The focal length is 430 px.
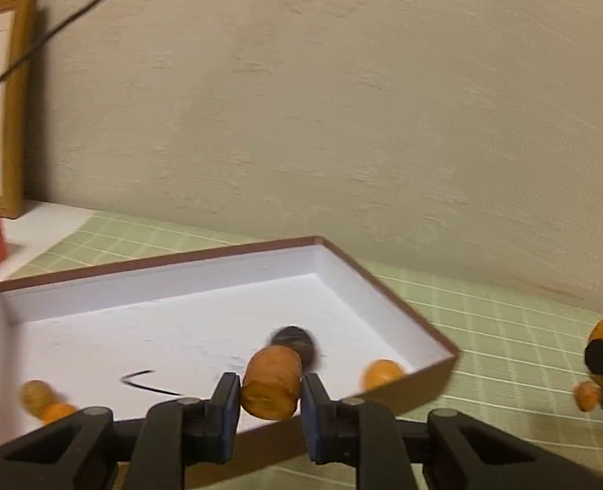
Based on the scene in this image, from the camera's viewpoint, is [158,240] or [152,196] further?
[152,196]

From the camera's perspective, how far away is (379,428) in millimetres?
87

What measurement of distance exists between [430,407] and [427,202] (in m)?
0.269

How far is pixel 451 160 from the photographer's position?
1.558ft

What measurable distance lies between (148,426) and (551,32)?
532mm

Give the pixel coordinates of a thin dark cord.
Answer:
(78,14)

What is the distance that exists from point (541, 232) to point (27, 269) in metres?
0.618

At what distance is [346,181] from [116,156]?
1.047ft

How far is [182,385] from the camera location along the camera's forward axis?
293mm

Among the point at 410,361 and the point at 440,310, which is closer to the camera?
the point at 410,361

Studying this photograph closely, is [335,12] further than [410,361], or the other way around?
[335,12]

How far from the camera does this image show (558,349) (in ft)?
1.286

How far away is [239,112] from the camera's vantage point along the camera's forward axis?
1.648 feet

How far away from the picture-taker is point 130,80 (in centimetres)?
50.8

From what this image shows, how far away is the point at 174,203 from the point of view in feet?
1.858

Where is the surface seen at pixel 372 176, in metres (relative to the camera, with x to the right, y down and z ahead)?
(0.085, -0.082, 0.503)

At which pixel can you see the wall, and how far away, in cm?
(397, 95), 46.0 cm

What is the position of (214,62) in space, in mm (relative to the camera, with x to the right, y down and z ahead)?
(-103, -226, 482)

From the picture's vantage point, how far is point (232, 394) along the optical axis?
0.116 m
